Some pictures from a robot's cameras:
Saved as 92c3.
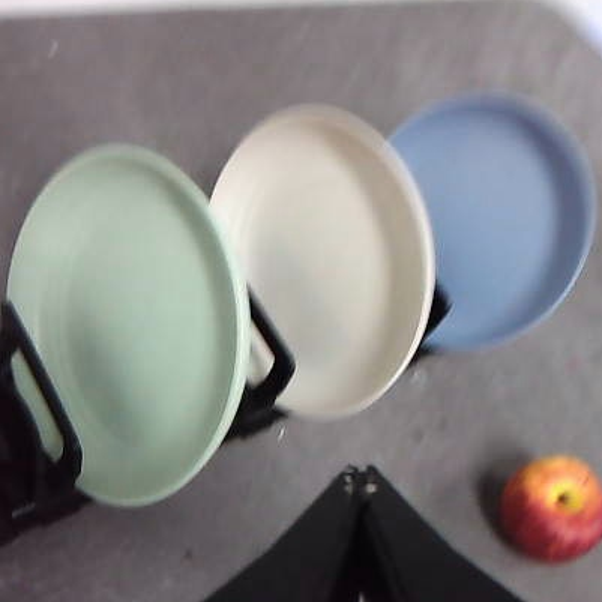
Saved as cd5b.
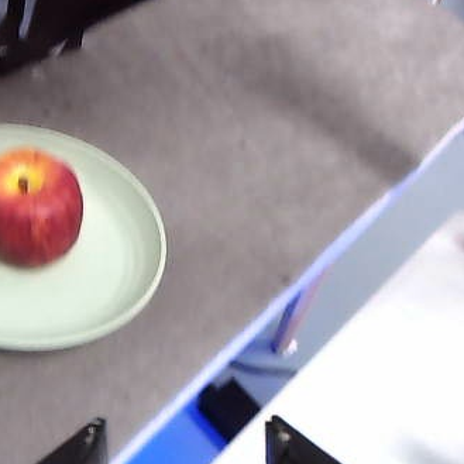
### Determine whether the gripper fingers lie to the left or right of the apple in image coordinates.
right

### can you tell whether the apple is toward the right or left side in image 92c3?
right

